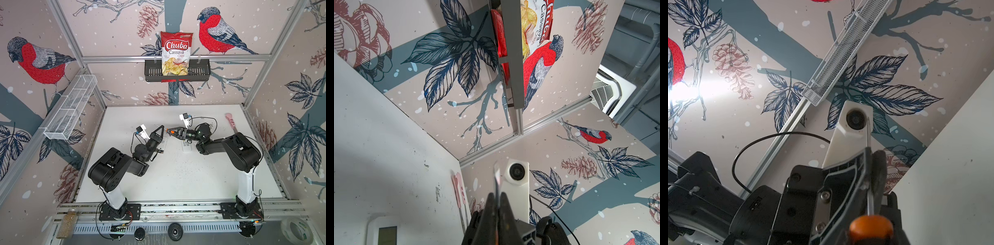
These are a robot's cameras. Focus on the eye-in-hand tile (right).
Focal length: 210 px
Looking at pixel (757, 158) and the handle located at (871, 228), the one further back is pixel (757, 158).
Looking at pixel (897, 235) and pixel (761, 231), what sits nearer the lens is pixel (897, 235).
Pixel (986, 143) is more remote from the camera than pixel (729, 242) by nine centimetres.
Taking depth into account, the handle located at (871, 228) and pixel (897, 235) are one centimetre apart.
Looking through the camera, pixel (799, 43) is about sixty-five centimetres away.
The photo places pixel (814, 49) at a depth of sixty-four centimetres.
